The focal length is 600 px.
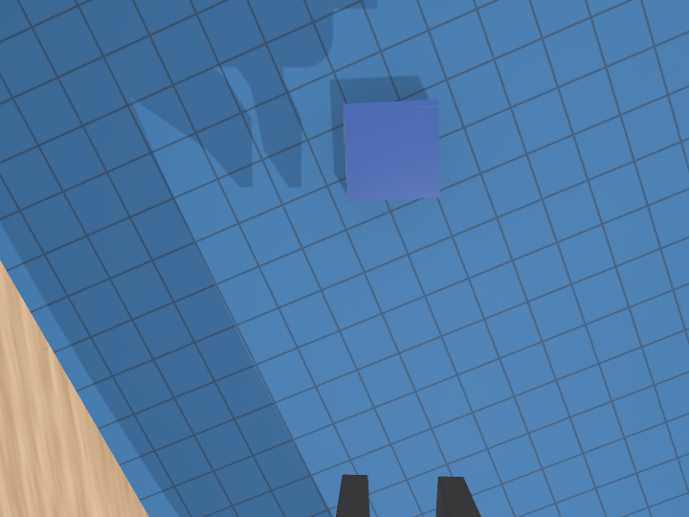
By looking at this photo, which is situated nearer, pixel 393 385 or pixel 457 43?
pixel 457 43

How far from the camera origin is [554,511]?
0.837 ft

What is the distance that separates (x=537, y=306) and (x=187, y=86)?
0.506 ft

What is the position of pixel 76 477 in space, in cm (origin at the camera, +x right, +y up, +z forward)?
(-11.0, -9.0, 24.7)

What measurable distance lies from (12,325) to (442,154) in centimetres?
17.6

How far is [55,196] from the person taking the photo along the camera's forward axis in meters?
0.220

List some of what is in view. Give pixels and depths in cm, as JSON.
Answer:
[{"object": "block", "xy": [391, 150], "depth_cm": 19.9}]

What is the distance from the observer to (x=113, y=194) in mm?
220

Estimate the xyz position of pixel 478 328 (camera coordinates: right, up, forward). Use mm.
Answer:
(53, -28, 235)

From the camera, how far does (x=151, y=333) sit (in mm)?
233

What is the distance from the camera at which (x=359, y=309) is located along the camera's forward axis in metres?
0.232

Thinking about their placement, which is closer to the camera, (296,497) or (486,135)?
(486,135)

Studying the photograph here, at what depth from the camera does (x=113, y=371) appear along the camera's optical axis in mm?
236

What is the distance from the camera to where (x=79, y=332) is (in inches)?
9.14

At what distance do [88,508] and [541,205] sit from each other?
0.221 metres

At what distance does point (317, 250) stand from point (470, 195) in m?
0.060

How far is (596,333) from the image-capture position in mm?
236
